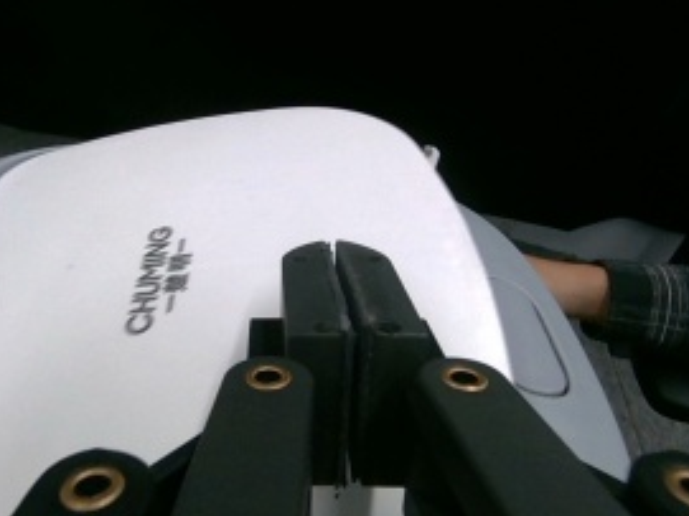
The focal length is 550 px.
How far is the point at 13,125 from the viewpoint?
1.548 m

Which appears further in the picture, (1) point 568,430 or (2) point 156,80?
(2) point 156,80

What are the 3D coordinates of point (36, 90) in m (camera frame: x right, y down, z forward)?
(-0.856, -0.469, 1.441)

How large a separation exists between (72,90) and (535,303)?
5.086 feet

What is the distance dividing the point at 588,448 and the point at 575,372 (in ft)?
0.130

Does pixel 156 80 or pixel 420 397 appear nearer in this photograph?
pixel 420 397

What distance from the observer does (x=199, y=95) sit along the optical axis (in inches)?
52.56

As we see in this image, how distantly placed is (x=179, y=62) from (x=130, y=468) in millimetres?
1377

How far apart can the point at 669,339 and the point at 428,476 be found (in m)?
0.432

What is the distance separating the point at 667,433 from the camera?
1.255m

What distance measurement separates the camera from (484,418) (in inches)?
2.59

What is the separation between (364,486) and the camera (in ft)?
0.272

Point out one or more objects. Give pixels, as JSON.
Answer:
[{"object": "white lid", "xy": [163, 291]}]

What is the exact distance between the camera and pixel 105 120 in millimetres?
1464

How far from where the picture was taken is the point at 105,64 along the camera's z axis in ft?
4.392

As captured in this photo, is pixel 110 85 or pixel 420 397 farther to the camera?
pixel 110 85

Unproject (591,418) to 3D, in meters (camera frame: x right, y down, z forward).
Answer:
(0.061, 0.040, 0.146)

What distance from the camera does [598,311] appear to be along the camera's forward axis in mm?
446
